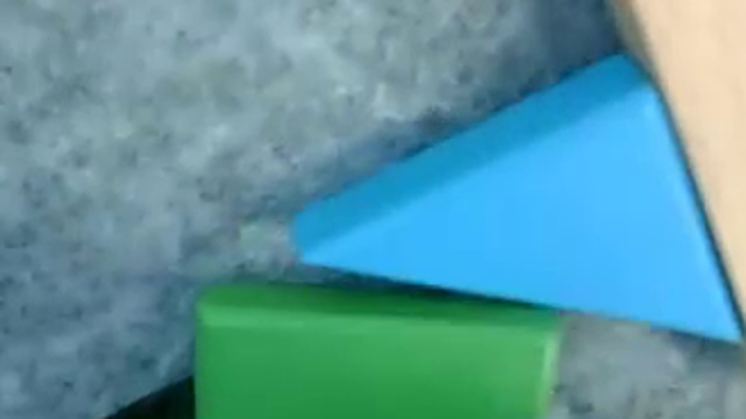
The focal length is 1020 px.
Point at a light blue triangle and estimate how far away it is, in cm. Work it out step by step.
Pixel: (562, 203)
Edges: (514, 299), (552, 86)
Size in the image = sqrt((552 - 514)^2 + (299 - 86)^2) = 216 px
Real size: about 2.1 cm
Distance from the camera = focal length * real size / size in the image = 1020 * 2.1 / 216 = 9.9 cm
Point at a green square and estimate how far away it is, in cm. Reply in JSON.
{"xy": [365, 417], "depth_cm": 10.5}
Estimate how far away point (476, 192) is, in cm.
9.4
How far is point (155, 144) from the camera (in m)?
0.098
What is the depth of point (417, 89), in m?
0.096
